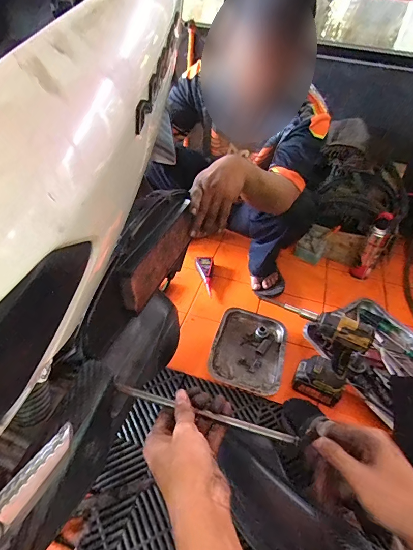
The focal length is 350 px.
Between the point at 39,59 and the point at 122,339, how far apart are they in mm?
377

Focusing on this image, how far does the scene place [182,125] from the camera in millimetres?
1023

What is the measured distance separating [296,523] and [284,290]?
0.66 metres

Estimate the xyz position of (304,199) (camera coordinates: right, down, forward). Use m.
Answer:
(0.326, -0.251, 1.178)

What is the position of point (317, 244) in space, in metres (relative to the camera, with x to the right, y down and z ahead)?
(0.395, -0.109, 1.258)

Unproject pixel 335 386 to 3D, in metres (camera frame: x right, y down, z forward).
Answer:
(0.302, 0.261, 0.828)

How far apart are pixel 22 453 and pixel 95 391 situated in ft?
0.31

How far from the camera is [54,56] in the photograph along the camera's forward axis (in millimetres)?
213

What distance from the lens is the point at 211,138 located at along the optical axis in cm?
99.8

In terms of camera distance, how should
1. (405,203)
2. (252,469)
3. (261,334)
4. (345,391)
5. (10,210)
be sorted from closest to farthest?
(10,210), (252,469), (345,391), (261,334), (405,203)

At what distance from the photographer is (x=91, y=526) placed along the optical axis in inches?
25.21

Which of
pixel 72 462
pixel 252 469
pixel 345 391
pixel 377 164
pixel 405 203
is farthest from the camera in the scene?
pixel 405 203

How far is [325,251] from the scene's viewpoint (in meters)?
1.27

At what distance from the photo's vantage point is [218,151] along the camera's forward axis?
102.1 centimetres

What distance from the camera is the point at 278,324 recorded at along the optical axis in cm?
102.9

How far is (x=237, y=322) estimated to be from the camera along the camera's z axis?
1034 millimetres

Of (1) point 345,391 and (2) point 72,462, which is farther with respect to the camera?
(1) point 345,391

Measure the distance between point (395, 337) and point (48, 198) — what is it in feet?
3.51

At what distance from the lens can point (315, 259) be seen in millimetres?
1279

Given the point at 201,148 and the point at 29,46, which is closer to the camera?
the point at 29,46

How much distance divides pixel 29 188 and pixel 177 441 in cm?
25.8

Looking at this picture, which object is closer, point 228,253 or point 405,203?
point 228,253

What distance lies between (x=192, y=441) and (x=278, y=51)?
881 millimetres
